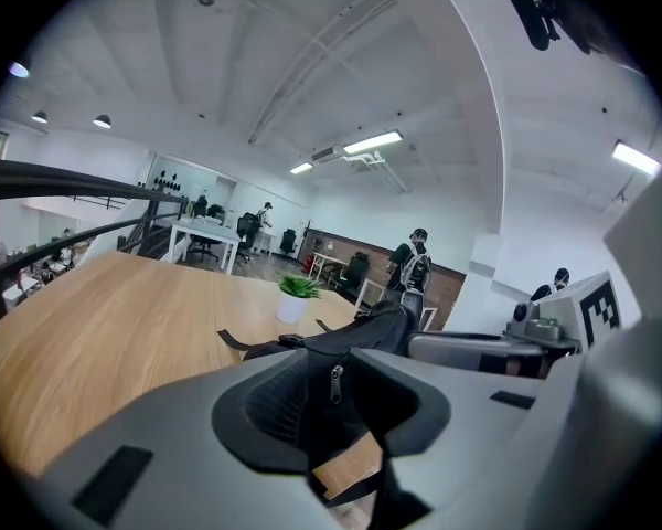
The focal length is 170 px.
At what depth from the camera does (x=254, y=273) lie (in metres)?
3.154

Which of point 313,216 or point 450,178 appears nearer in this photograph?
point 450,178

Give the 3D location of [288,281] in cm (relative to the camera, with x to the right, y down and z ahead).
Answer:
(-12.4, 4.7, 47.6)

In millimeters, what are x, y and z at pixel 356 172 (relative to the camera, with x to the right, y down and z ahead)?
(660, -2342, 3916)

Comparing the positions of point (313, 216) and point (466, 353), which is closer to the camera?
point (466, 353)

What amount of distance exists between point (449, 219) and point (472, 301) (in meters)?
1.453

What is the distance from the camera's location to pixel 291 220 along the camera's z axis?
5.502 m

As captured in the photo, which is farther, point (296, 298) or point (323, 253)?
point (323, 253)

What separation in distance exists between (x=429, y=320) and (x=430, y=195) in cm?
232.0

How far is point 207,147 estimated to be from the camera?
3619 mm

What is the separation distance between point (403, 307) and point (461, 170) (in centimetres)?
323.9

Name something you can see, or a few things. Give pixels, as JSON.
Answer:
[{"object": "bag", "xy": [354, 327]}]

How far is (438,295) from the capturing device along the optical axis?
8.317ft

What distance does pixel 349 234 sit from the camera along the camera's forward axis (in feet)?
13.711

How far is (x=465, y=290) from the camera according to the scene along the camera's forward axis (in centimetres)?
212.9

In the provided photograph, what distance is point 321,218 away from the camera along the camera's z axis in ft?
16.738

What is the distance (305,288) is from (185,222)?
82.57 inches

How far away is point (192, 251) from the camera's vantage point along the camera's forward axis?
2.592 m
